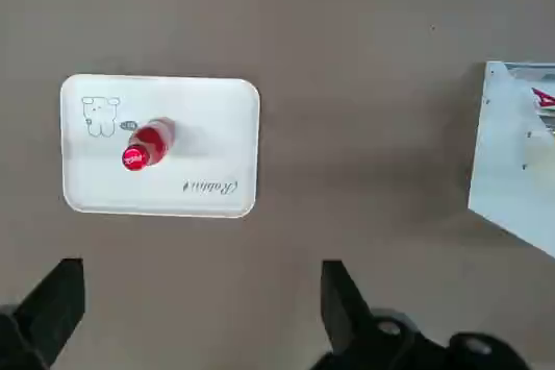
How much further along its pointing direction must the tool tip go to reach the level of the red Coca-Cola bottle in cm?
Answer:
33.7 cm.
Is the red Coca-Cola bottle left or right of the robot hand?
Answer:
Left.
